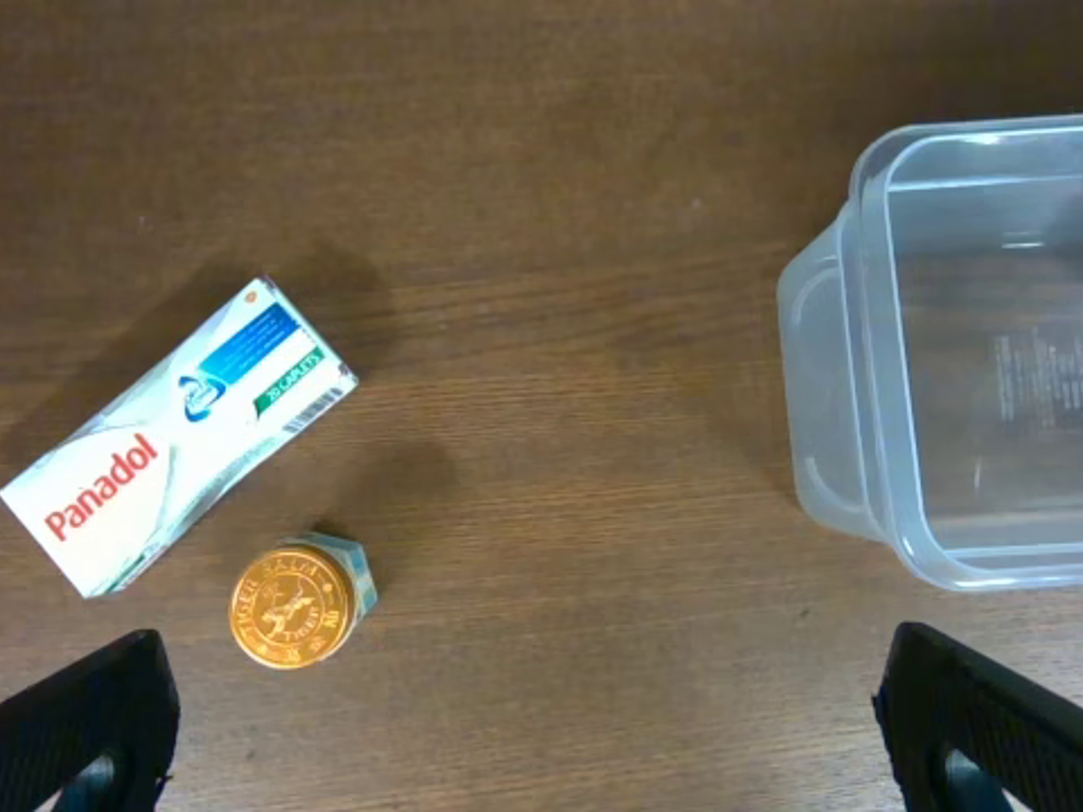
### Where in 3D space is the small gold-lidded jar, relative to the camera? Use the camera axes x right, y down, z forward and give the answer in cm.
(-7.4, 6.0, 23.4)

